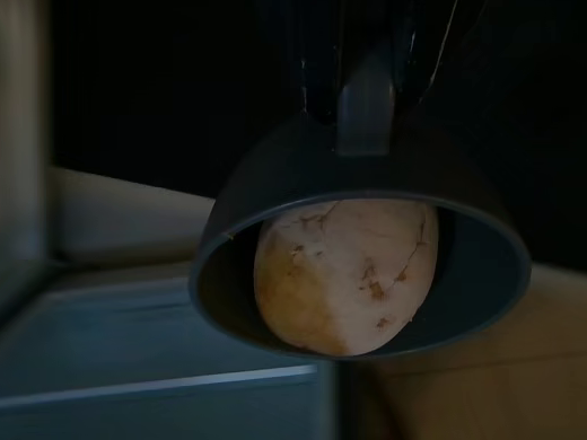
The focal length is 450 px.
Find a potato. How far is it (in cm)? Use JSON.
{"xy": [345, 267], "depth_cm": 11.2}
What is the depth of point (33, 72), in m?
0.65
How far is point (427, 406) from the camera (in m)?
0.90
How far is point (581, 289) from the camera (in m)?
0.82
